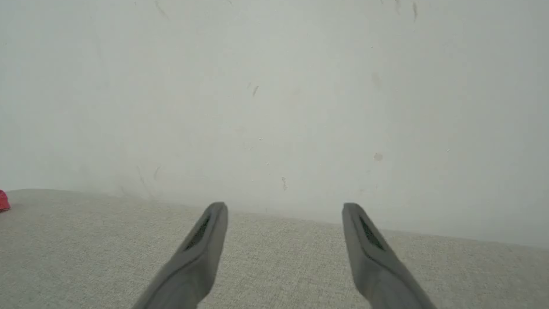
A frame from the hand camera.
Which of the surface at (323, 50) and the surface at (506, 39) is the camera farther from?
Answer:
The surface at (323, 50)
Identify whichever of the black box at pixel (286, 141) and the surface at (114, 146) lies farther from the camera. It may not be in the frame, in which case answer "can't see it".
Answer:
can't see it
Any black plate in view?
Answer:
No
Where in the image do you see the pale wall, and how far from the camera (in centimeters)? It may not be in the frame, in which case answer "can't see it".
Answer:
(288, 81), 33.2 cm
